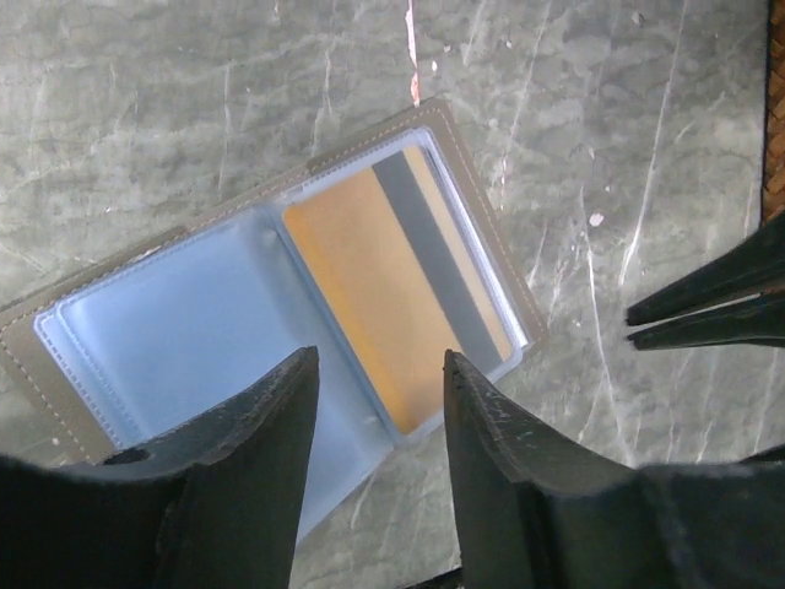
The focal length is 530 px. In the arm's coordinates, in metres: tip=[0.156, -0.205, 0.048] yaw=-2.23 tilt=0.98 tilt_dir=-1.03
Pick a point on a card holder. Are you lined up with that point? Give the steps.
Card holder: at (347, 263)
Where the gripper would land if lowered vertically: (344, 350)
Offset right in the image ≈ -0.001 m
Offset up in the image ≈ 0.029 m
Image right, in the arm's axes = (cos(yaw), sin(yaw)) = (cos(-2.23), sin(-2.23)) = (-0.612, -0.790)
Image up, in the arm's axes = (-sin(yaw), cos(yaw)) = (0.790, -0.612)
Move = offset right × image right + offset up × image up = -0.001 × (-0.612, -0.790) + 0.029 × (0.790, -0.612) = (0.024, -0.017) m
Goal = tip + move = (0.156, -0.205) + (0.024, -0.017) = (0.180, -0.222) m
Distance to move = √(0.024² + (-0.017)²) = 0.029 m
Lined up (within 0.02 m)? 0.029 ≥ 0.02, so no
